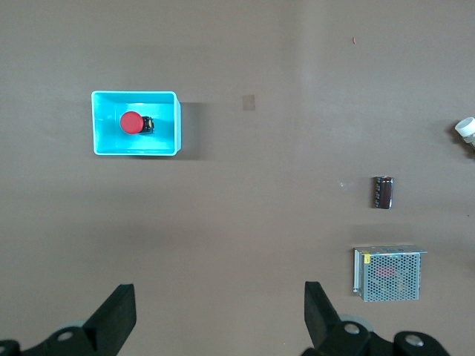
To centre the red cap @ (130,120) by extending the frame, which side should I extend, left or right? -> left
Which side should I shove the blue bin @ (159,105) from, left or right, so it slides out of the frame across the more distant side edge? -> left
